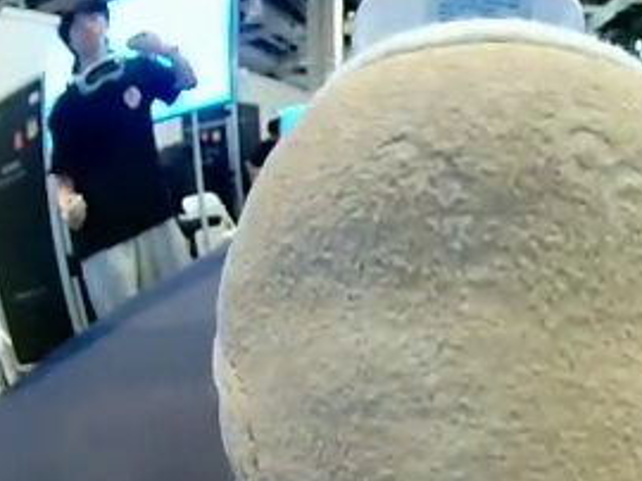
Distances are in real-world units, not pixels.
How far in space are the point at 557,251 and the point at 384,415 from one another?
25 millimetres

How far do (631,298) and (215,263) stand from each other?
68.8 cm

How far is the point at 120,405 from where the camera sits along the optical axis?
0.280 m

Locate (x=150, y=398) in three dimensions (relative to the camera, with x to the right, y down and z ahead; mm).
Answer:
(-108, 85, 281)

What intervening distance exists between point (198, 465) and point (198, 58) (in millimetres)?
2118

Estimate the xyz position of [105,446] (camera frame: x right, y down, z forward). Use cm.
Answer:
(-12.2, 9.4, 23.3)

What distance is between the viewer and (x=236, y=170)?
16.476 ft

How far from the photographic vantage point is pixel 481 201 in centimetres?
5.0

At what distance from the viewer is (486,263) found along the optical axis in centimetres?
4.9

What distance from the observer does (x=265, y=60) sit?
20.782 ft

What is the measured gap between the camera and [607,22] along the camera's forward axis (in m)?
6.027

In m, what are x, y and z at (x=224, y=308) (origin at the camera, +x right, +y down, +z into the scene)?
(-0.013, 0.008, 0.067)

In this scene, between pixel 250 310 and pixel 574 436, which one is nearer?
pixel 574 436

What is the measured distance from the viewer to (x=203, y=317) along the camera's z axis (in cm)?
43.2

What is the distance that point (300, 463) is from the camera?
2.13 inches

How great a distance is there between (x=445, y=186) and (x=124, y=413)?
273 millimetres

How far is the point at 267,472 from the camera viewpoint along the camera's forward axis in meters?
0.057

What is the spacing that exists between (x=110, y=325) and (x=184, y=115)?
1.850 meters
